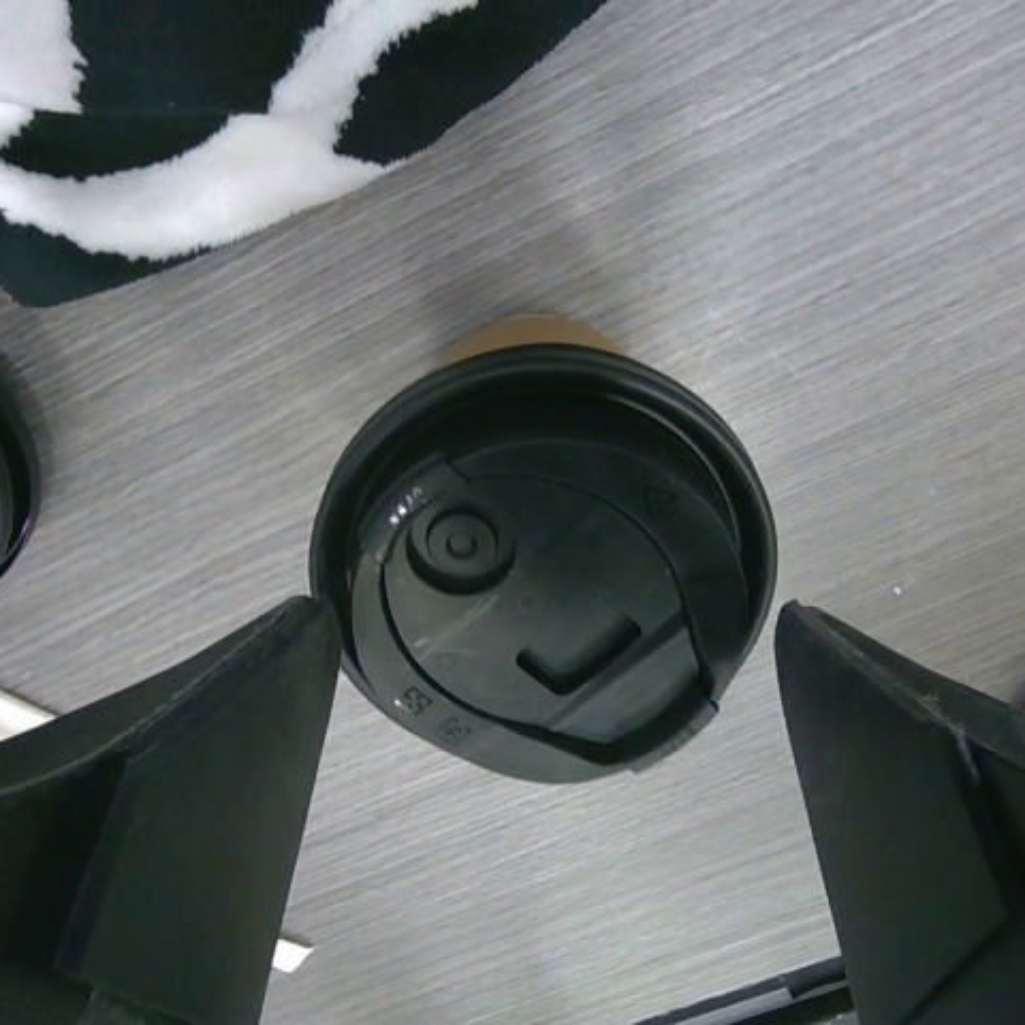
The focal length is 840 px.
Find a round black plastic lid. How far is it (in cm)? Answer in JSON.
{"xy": [545, 534], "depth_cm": 14.0}
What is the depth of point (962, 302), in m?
0.234
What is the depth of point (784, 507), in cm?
25.9
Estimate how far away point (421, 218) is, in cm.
21.5
